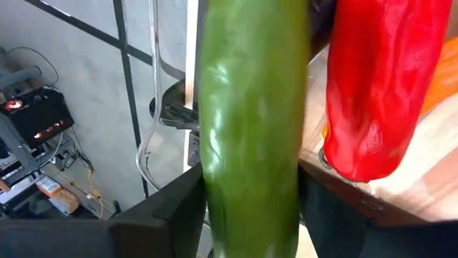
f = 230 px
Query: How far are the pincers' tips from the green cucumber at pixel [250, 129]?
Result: About 3.6 centimeters straight-line.
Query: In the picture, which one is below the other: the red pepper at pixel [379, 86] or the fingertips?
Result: In the picture, the fingertips are below the red pepper at pixel [379, 86].
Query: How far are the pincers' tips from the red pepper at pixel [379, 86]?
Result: About 6.9 centimeters straight-line.
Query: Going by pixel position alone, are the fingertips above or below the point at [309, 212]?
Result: The fingertips appear above the point at [309, 212] in the shot.
